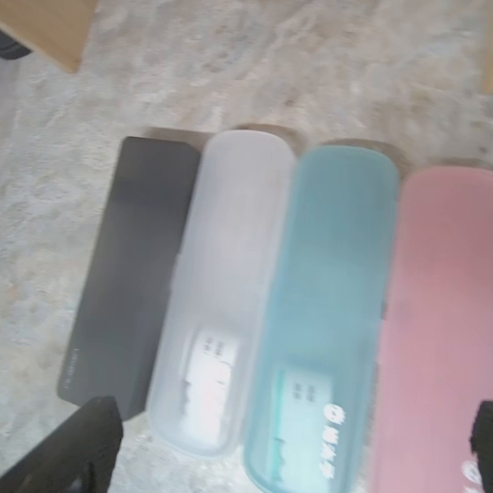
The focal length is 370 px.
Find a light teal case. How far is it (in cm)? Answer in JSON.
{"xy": [312, 392], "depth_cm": 24.9}
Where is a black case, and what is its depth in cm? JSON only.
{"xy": [116, 331], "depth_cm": 28.5}
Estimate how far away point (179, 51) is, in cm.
35.0
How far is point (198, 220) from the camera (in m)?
0.31
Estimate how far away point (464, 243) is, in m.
0.24
